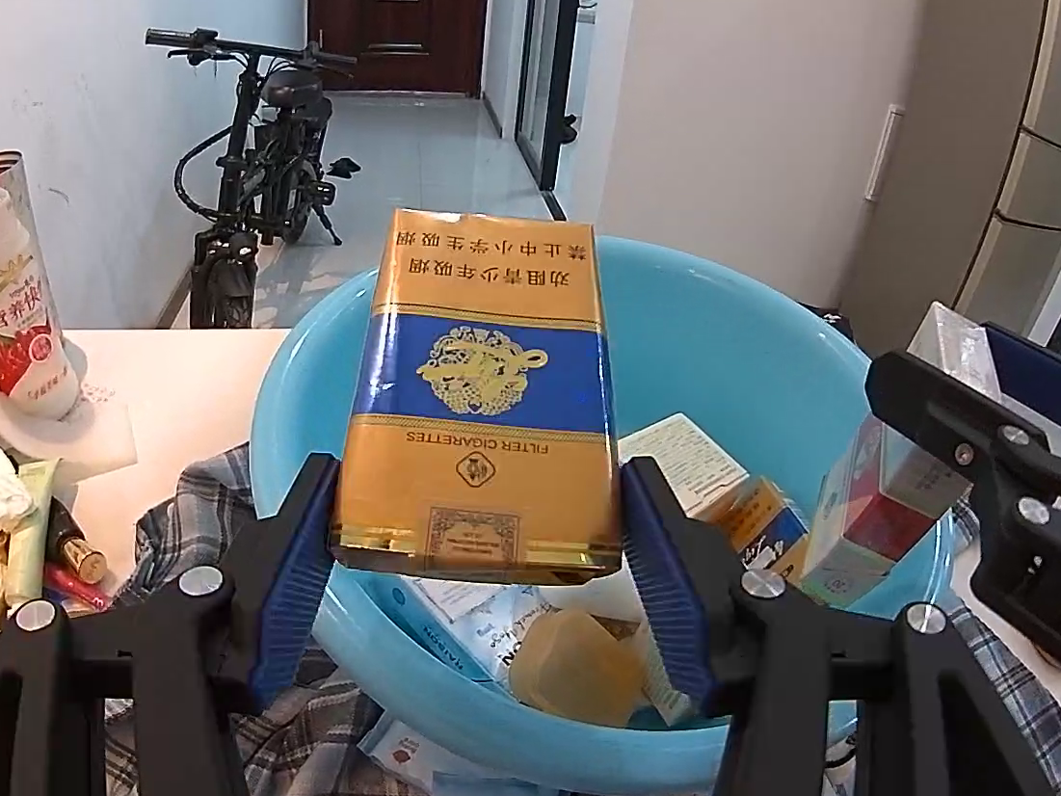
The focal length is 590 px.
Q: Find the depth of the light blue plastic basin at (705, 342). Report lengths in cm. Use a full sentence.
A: The light blue plastic basin at (705, 342) has a depth from the camera of 33.7 cm.
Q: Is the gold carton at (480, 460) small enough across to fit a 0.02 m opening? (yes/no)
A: no
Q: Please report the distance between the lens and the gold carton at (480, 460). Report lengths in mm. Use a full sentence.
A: Along the camera's viewing axis, the gold carton at (480, 460) is 109 mm out.
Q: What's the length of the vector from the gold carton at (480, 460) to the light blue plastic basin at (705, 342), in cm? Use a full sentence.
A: As the crow flies, the gold carton at (480, 460) to the light blue plastic basin at (705, 342) is 26.7 cm.
